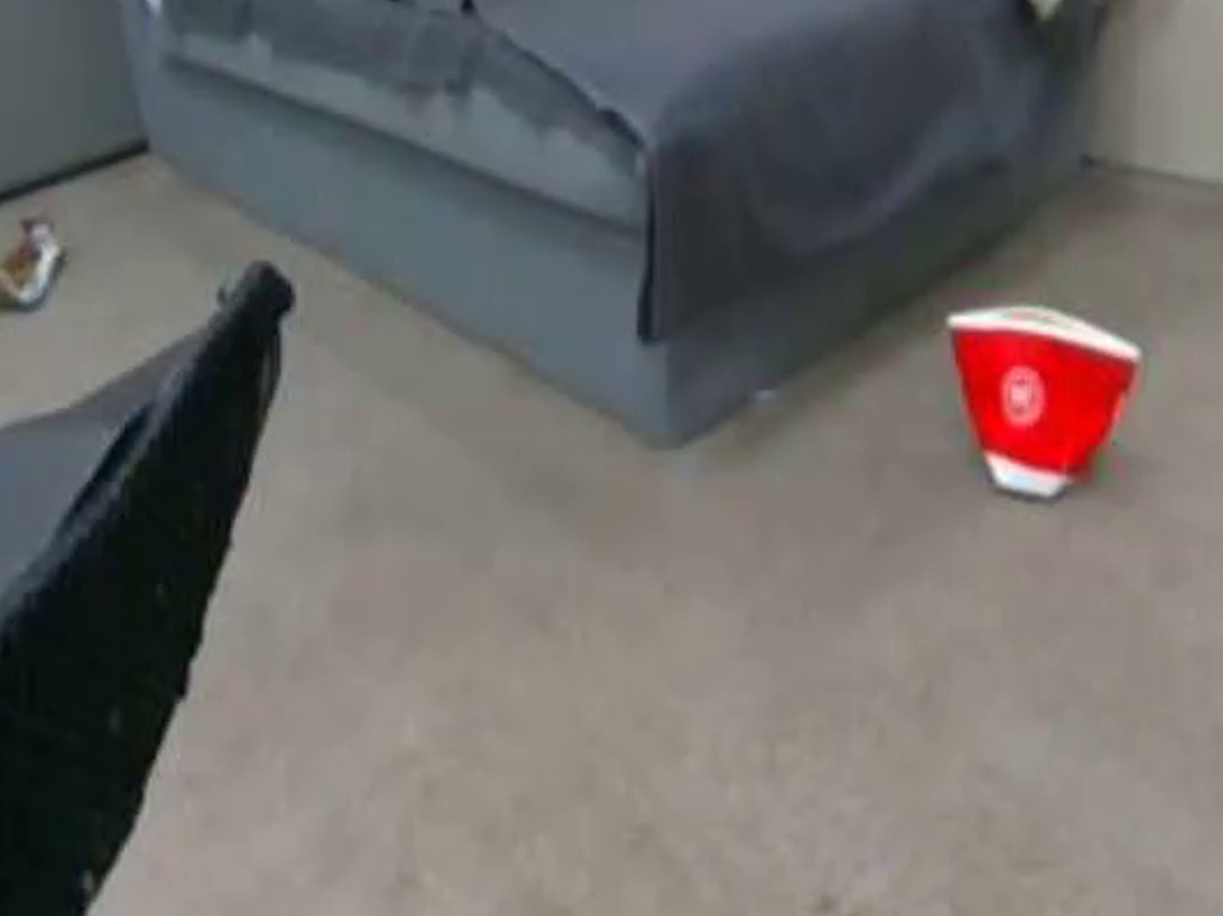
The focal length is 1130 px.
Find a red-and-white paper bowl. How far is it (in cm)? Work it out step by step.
Location: (1041, 393)
Endpoints: (965, 410), (1130, 391)
Size in the image = sqrt((1130 - 965)**2 + (410 - 391)**2) = 166 px
Real size ~ 13.1 cm
Distance = focal length * real size / size in the image = 1130 * 13.1 / 166 = 89.2 cm
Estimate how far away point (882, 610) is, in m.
0.844
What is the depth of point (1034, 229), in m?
1.333
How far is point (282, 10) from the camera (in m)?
1.326
